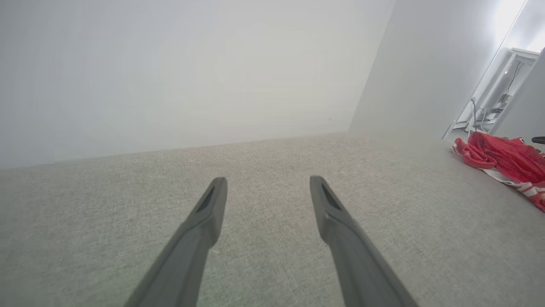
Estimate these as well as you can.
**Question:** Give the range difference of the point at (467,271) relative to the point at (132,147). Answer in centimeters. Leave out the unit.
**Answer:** -25.7

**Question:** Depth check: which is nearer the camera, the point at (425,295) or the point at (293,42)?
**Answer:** point at (425,295)

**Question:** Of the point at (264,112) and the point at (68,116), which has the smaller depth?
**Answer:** point at (68,116)

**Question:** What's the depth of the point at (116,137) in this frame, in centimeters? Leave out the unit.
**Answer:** 38.7

